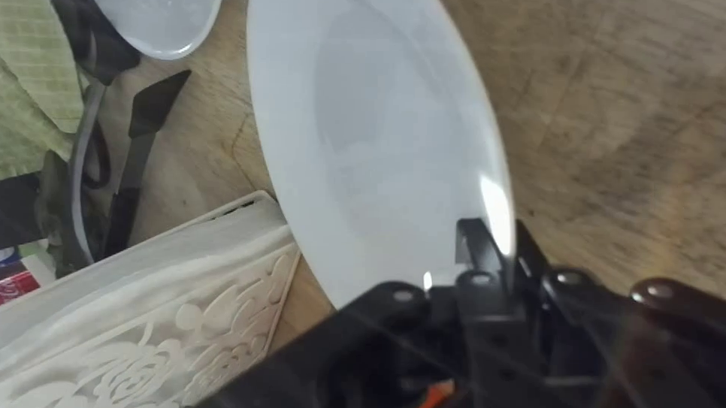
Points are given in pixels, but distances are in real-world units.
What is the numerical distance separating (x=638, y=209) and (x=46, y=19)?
1.291ft

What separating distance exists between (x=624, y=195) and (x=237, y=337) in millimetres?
236

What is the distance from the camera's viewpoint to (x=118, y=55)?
1.199 feet

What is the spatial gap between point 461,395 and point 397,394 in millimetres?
34

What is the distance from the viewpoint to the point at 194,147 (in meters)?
0.35

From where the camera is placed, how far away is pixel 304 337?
0.357 ft

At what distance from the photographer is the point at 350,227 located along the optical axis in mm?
250

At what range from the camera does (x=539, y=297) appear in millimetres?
129

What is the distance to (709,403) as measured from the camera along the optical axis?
77mm

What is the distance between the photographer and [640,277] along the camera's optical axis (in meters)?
0.17

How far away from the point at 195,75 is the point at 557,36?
22.2cm

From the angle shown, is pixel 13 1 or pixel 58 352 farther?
pixel 13 1

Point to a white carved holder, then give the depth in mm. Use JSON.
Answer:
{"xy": [135, 339], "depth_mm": 250}

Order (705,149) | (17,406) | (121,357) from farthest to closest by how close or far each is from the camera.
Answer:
1. (121,357)
2. (17,406)
3. (705,149)

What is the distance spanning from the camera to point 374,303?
0.389 feet

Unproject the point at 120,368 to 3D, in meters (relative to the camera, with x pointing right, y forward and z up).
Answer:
(-0.109, 0.257, -0.074)

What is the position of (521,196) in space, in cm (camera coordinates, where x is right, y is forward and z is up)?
(5.6, 19.1, 0.3)

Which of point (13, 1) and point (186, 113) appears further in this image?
point (13, 1)
